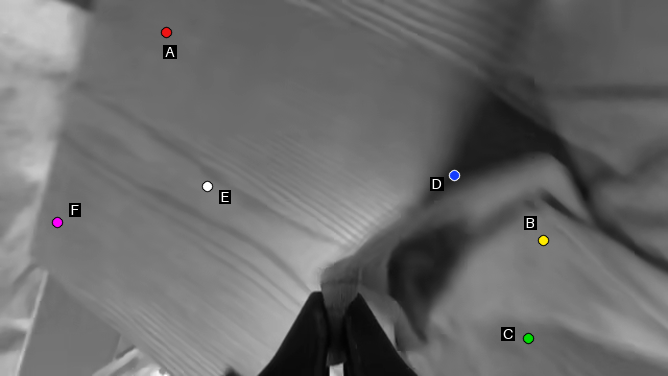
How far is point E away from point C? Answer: 33.7 centimetres
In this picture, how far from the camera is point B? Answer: 25.6 centimetres
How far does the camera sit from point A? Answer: 36.9 centimetres
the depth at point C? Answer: 27.5 centimetres
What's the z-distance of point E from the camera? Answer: 36.8 centimetres
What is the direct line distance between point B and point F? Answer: 57.3 centimetres
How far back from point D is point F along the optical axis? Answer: 17.3 centimetres
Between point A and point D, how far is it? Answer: 33.9 centimetres
